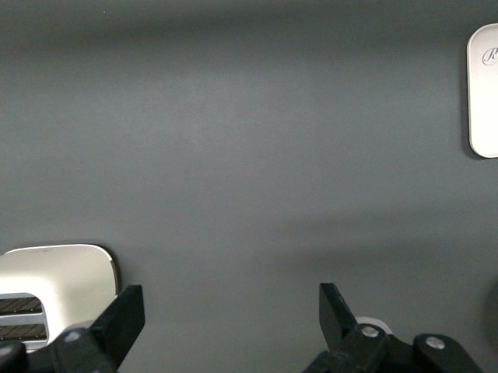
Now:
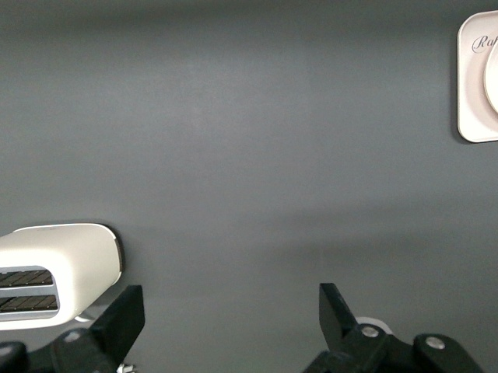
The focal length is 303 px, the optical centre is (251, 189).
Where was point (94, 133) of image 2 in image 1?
[91, 150]
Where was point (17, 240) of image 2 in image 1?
[7, 263]
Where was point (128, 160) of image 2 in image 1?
[125, 178]
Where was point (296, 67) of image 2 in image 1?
[299, 81]
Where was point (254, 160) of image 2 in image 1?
[256, 178]
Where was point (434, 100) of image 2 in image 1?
[444, 114]
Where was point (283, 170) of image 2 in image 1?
[287, 188]
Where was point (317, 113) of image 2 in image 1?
[322, 128]
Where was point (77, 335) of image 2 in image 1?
on the gripper
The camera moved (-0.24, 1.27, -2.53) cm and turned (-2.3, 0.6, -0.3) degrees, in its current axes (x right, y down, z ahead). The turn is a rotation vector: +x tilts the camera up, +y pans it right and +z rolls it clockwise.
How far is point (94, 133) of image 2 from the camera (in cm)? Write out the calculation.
Same point in image 1: (91, 150)
Lens distortion: small
Without the rotation = (91, 150) rotated by (2.3, -0.6, 0.3) degrees = (86, 136)
Disparity in x = 86 - 94 = -8 px, too small to triangulate
Estimated depth: about 57.7 cm
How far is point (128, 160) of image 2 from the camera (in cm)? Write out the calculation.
Same point in image 1: (125, 178)
Lens distortion: small
Without the rotation = (125, 178) rotated by (2.3, -0.6, 0.3) degrees = (121, 165)
Disparity in x = 121 - 128 = -7 px, too small to triangulate
Estimated depth: about 58.3 cm
